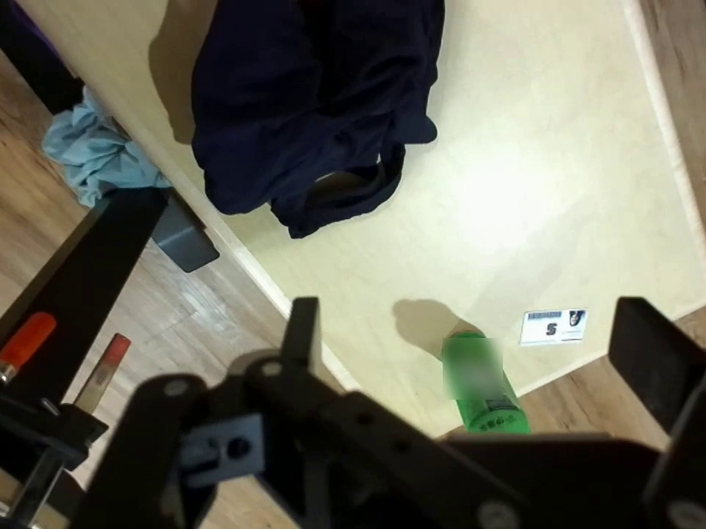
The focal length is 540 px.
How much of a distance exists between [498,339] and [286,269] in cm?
30.0

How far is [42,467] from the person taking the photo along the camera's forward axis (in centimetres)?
41.4

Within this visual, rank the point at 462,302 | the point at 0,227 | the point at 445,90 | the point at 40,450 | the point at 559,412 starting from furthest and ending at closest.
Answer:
the point at 559,412 → the point at 0,227 → the point at 462,302 → the point at 445,90 → the point at 40,450

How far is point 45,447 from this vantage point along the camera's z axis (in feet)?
1.404

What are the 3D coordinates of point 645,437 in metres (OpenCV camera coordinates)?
(0.859, 0.509, 1.560)

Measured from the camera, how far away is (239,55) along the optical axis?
426 millimetres

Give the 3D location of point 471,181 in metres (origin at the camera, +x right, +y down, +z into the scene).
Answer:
(0.133, -0.094, 0.601)

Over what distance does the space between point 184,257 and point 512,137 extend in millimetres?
684

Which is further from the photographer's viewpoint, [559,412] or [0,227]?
[559,412]

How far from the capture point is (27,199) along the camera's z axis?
1.041m

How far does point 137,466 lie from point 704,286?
2.615ft

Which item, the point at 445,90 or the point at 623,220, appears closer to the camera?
the point at 445,90

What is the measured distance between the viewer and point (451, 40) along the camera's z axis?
0.525m

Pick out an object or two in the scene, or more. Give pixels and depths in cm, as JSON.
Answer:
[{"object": "green bottle", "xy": [490, 404], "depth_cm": 58.4}, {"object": "white card", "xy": [554, 327], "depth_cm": 71.7}]

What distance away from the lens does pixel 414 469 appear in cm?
7.8

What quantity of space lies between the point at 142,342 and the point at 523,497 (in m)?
1.255

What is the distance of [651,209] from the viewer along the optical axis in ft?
2.098

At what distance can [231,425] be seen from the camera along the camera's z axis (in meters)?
0.112
